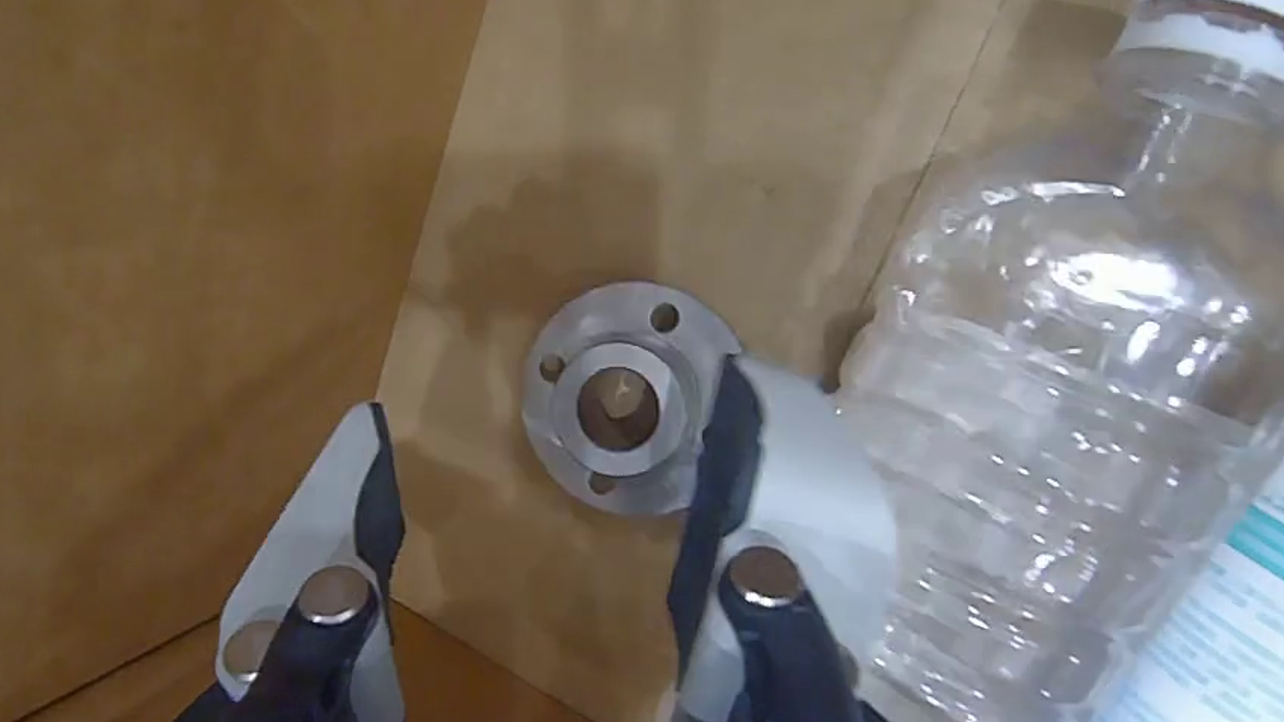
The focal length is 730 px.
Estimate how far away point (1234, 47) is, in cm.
9.5
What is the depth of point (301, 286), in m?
0.164
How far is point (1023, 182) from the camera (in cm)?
11.5
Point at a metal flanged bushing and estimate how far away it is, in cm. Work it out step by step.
Location: (618, 382)
Opposite edges: (584, 500), (657, 284)
Size in the image = √((657 - 584)² + (500 - 284)²) = 228 px
True size ≈ 5.5 cm
Distance = focal length · true size / size in the image = 730 · 5.5 / 228 = 17.6 cm
